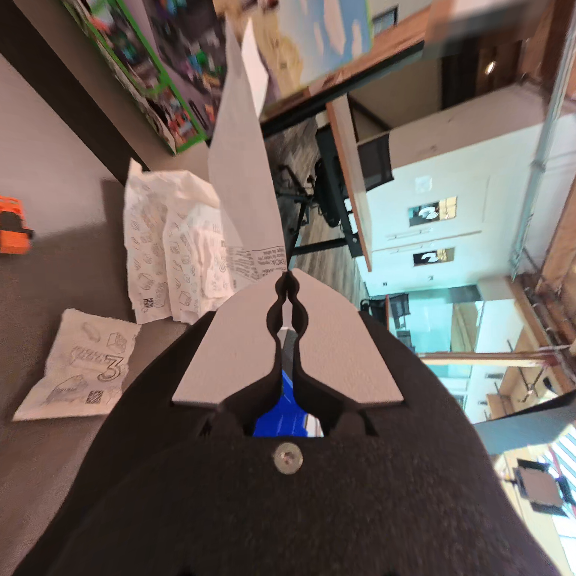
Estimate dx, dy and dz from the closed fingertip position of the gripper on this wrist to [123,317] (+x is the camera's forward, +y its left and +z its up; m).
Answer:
(0.110, 0.173, -0.040)

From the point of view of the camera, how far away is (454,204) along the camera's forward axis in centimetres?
430.7

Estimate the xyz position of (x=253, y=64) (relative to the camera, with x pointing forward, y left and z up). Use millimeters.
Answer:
(119, 17, 110)

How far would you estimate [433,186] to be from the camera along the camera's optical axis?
4.170m

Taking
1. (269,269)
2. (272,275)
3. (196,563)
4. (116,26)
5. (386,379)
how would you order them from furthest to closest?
(116,26)
(269,269)
(272,275)
(386,379)
(196,563)

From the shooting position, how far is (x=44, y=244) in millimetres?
204

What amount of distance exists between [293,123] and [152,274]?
5.446 ft

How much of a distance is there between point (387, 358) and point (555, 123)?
194.00 inches

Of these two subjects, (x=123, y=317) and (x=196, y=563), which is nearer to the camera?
(x=196, y=563)

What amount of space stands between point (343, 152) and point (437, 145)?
3.634 m

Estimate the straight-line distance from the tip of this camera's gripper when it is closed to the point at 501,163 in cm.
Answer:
516.9

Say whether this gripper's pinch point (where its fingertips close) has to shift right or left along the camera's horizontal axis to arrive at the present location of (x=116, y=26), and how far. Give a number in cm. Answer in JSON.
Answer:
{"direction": "left", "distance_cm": 17.1}

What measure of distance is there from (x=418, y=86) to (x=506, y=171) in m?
2.391

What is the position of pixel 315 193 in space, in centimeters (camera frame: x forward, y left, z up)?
(217.9, -24.7, 85.3)

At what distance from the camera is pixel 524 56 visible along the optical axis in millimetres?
3843

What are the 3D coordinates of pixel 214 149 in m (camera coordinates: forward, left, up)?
(0.134, 0.041, 0.077)

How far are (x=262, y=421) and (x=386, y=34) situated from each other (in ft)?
8.502

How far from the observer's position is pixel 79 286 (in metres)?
0.222

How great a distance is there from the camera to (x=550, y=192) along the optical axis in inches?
144.40

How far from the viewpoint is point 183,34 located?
0.242 m

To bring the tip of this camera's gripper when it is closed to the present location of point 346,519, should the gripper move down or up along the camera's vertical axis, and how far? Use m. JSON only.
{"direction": "down", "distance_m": 0.049}

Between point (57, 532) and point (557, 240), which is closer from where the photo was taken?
point (57, 532)

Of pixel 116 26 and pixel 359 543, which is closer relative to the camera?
pixel 359 543

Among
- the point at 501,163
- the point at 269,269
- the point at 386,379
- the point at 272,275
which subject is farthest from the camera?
the point at 501,163

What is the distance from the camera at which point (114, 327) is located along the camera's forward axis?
0.751ft

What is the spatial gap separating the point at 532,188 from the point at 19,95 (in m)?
5.445

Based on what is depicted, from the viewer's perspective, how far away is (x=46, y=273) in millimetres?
203
